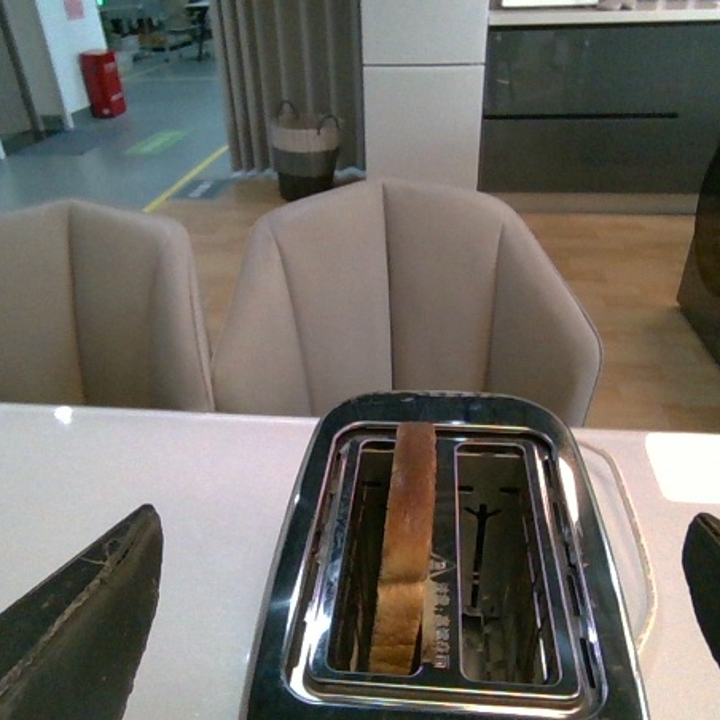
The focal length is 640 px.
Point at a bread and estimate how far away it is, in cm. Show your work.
Pixel: (413, 473)
Edges: (391, 672), (421, 422)
Size in pixels = sqrt((421 - 391)**2 + (672 - 422)**2) = 252 px
Actual size ~ 11.5 cm
Distance from the camera = focal length * actual size / size in pixels = 640 * 11.5 / 252 = 29.2 cm
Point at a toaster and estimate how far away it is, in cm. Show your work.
Pixel: (534, 601)
Edges: (270, 578), (617, 578)
Size in pixels = 617 - 270 = 347 px
Actual size ~ 15.2 cm
Distance from the camera = focal length * actual size / size in pixels = 640 * 15.2 / 347 = 28.0 cm
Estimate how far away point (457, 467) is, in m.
0.36
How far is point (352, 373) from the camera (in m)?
0.87
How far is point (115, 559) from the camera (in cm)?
8.4
